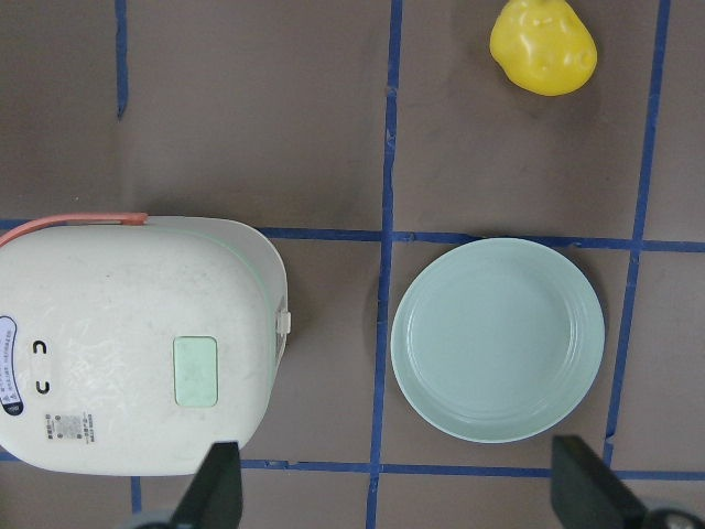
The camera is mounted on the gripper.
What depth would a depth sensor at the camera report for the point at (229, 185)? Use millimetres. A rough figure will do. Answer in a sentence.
I'd say 476 millimetres.
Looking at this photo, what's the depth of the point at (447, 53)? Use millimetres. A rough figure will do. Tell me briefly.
456 millimetres, roughly.
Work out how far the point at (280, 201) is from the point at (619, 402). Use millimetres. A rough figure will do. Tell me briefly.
Just about 395 millimetres.
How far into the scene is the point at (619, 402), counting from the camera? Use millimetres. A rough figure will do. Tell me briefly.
Somewhere near 515 millimetres.
